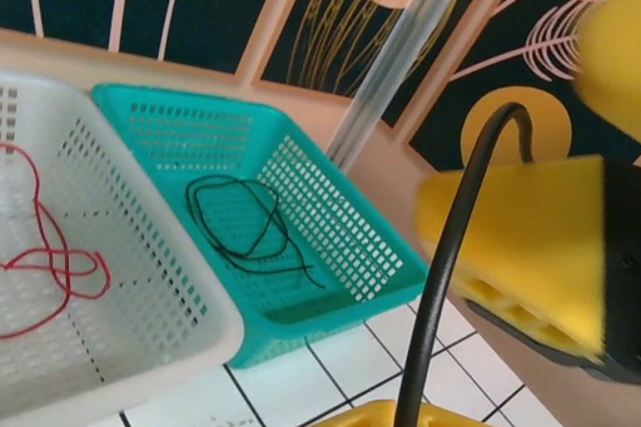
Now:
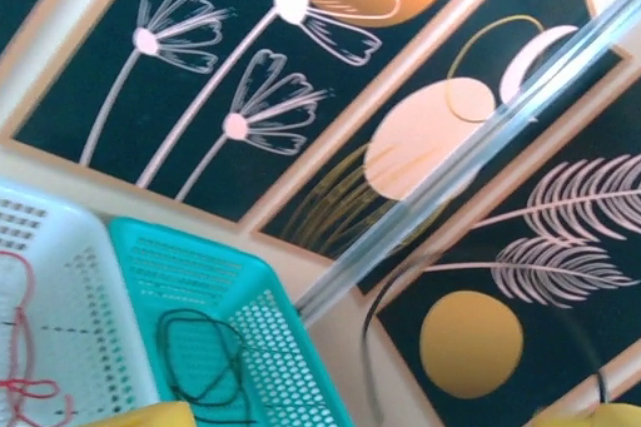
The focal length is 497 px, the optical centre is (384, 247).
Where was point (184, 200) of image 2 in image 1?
[166, 57]
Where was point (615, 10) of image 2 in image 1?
out of view
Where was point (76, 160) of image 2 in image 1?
[32, 31]
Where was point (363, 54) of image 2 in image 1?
out of view
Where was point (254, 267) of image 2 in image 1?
[266, 115]
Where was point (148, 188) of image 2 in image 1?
[122, 50]
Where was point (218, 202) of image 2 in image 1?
[204, 52]
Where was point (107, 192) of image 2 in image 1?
[81, 64]
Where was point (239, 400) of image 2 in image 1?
[289, 249]
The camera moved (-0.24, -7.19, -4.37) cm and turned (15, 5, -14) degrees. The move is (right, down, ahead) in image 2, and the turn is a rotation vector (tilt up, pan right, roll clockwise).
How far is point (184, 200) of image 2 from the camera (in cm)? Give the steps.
Match in image 1: (166, 57)
Lens distortion: small
With the camera's turn undone = (166, 57) rotated by (-15, -5, 14) degrees = (167, 141)
Shift in y = 141 - 200 = -59 px
Pixels from centre = 141 - 247 = -106 px
Depth = (focal length · move down - pixels from centre · move ahead) / shift = (497 · (-7.19) - (-106) · (-4.37)) / (-59) = (-3573.43 - 463.22) / (-59) = -4036.65 / (-59) = 68.4 cm
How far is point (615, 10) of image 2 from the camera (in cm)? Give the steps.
Match in image 1: out of view, so can't triangulate
Depth by eye ≈ 79.6 cm
